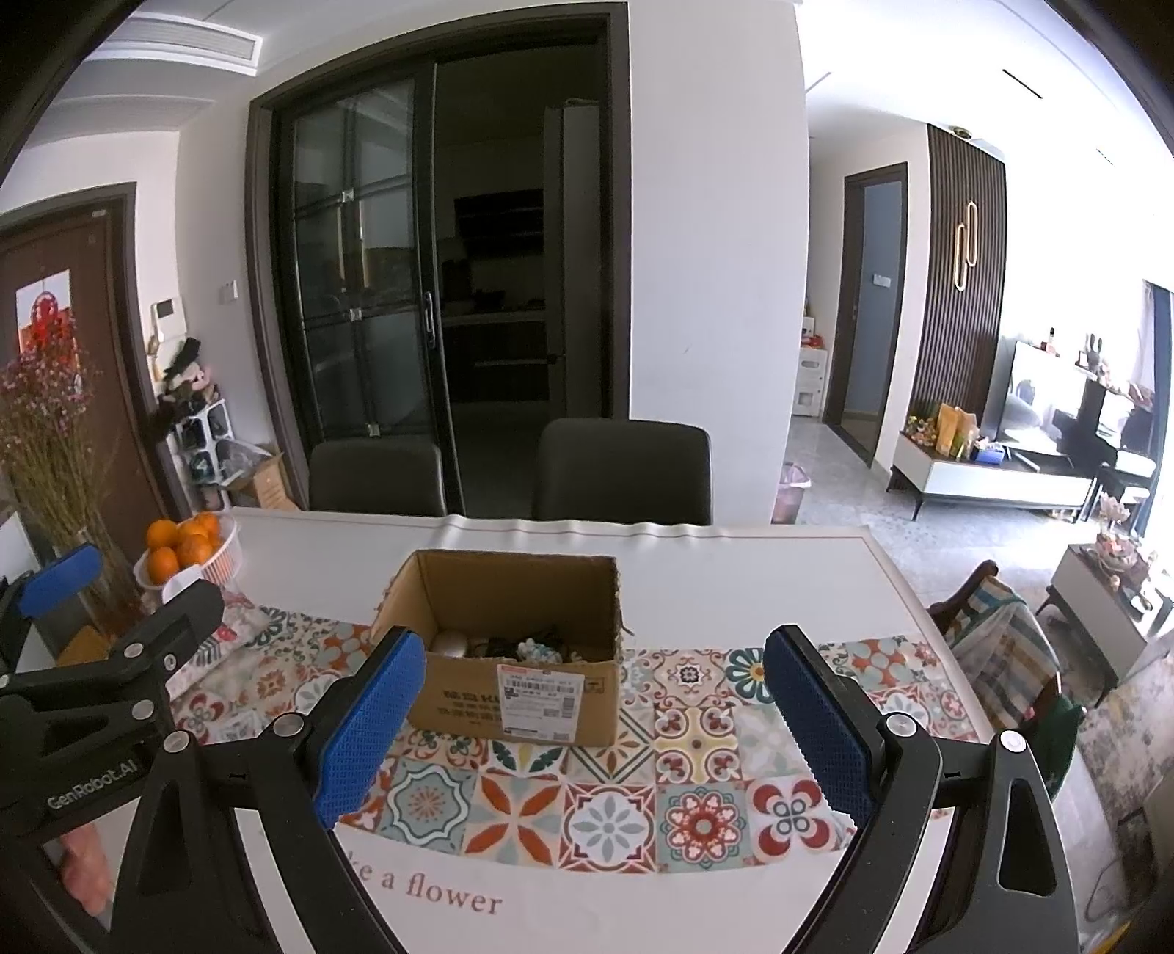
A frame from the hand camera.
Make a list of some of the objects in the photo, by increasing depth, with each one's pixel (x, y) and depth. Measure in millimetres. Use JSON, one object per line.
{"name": "brown cardboard box", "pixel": [476, 595], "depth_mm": 516}
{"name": "black chair", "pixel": [400, 475], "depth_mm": 878}
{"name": "black chair", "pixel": [626, 472], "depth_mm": 956}
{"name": "glass sliding door", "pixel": [364, 347], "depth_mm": 1616}
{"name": "brown cardboard box", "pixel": [265, 487], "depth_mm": 1673}
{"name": "pink trash bin", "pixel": [794, 481], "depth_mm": 1962}

